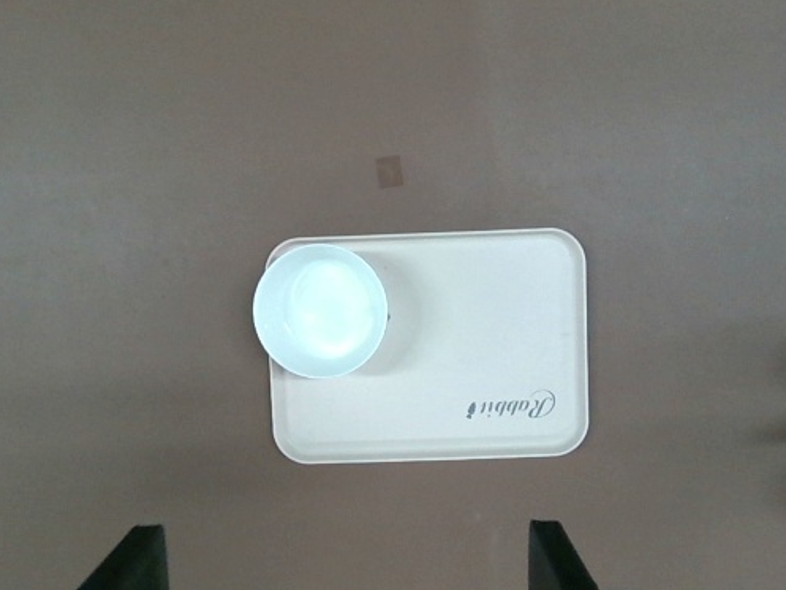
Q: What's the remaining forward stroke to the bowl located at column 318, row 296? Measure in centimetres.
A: To be level with the bowl located at column 318, row 296, the gripper must still advance 41.8 cm.
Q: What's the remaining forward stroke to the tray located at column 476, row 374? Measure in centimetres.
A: To be level with the tray located at column 476, row 374, the gripper must still advance 42.9 cm.
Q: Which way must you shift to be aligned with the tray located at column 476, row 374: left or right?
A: Horizontally, the tray located at column 476, row 374 is offset from the gripper to the right.
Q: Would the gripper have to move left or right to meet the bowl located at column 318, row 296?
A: The side of the gripper that the bowl located at column 318, row 296 is on is the left.
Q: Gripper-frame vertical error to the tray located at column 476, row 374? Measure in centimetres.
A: In the end effector's frame, the vertical correction needed to align with the tray located at column 476, row 374 is 4.5 cm down.
